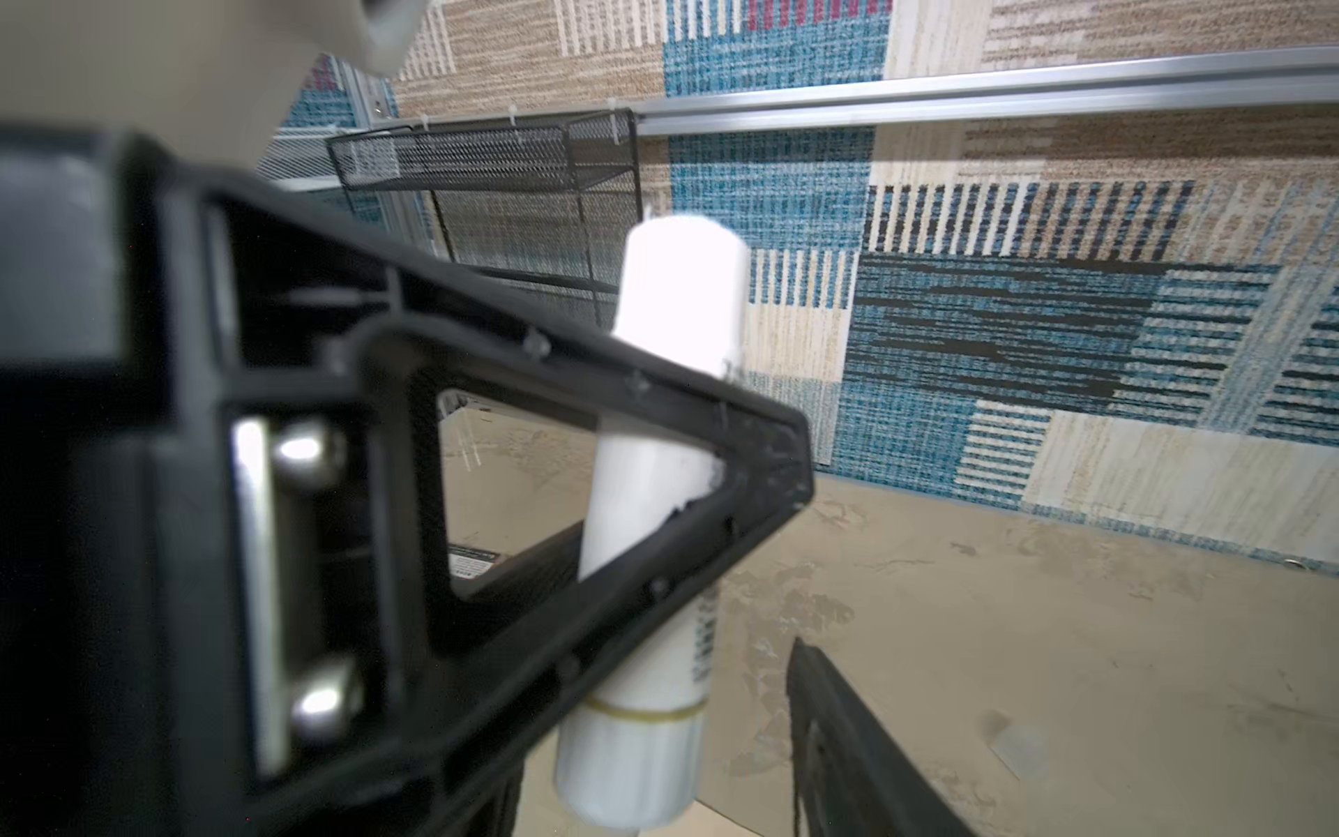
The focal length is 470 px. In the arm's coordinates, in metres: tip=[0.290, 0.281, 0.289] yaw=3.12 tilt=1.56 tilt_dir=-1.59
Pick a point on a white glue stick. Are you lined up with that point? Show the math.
White glue stick: pixel (673, 326)
Where the gripper would land if it went straight down: (657, 682)
Gap right in the picture ≈ 0.007 m
Gap up in the picture ≈ 0.013 m
Picture right, in the arm's axes = (cos(yaw), sin(yaw)) = (cos(3.12), sin(3.12)) = (-1.000, 0.022)
Picture up, in the arm's axes = (-sin(yaw), cos(yaw)) = (-0.022, -1.000)
Move = gap right · picture right + gap up · picture up = 0.007 · (-1.000, 0.022) + 0.013 · (-0.022, -1.000) = (-0.007, -0.013) m
New position = tip + move = (0.290, 0.281) + (-0.007, -0.013) = (0.283, 0.268) m
Length of the move = √((-0.007)² + (-0.013)²) = 0.015 m
Lined up (within 0.02 m)? 0.015 < 0.02, so yes
